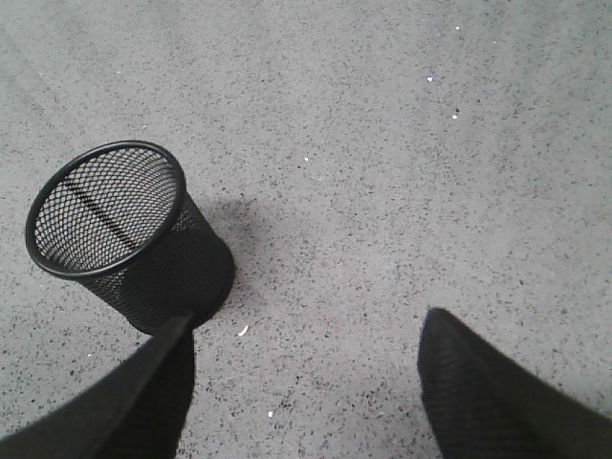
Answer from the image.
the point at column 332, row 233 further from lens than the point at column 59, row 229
yes

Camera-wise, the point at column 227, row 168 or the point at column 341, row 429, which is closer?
point at column 341, row 429

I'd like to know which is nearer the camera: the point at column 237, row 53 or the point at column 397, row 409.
point at column 397, row 409

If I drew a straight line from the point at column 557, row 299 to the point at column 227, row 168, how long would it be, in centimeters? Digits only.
25.4

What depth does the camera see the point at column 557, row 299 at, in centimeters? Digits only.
27.7

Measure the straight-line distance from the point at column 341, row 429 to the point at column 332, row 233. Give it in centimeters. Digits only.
12.7

